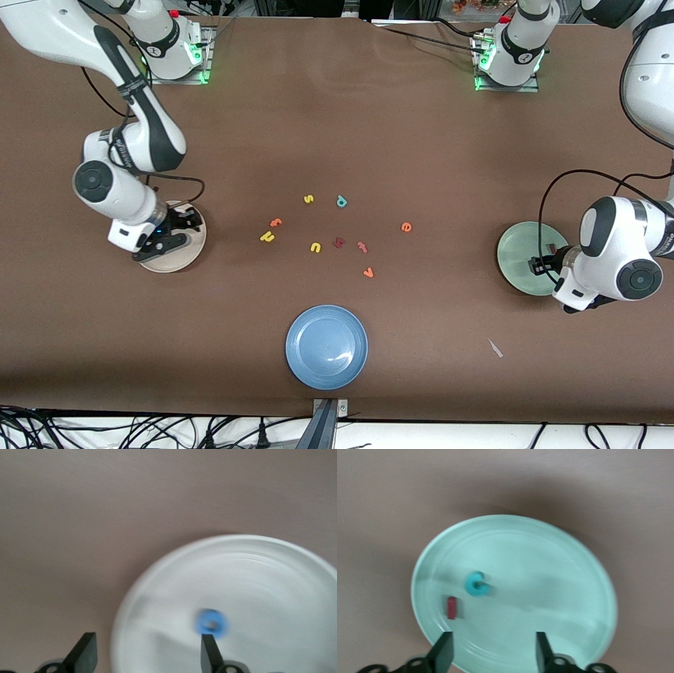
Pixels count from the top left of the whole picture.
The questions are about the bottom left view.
Does the beige plate at <292, 573> sit on the left-hand side of the gripper in this picture? (Y/N)
N

With 2 cm more along my pointing direction, would I still be short of the beige plate at <292, 573>? (Y/N)
Y

How much up or down, in end-effector terms, separates the jaws' aim from the beige plate at <292, 573> (cm)?
4.1 up

